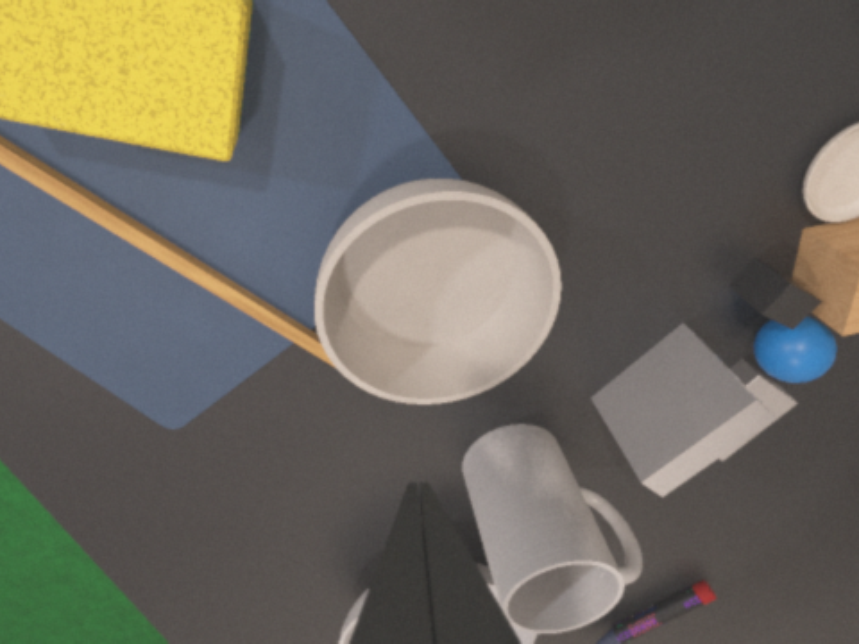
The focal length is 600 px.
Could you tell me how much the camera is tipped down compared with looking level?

55 degrees.

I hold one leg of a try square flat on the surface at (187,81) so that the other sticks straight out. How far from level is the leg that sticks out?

90 degrees.

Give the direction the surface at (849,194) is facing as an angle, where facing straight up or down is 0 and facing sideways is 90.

2 degrees.

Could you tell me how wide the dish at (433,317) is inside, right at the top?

5 inches.

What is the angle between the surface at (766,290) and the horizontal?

90 degrees.

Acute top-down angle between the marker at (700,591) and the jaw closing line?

40 degrees.

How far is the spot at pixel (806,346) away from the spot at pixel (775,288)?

2 inches.

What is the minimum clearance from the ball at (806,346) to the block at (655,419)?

1 inch.

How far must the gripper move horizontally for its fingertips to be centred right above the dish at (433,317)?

2 inches.

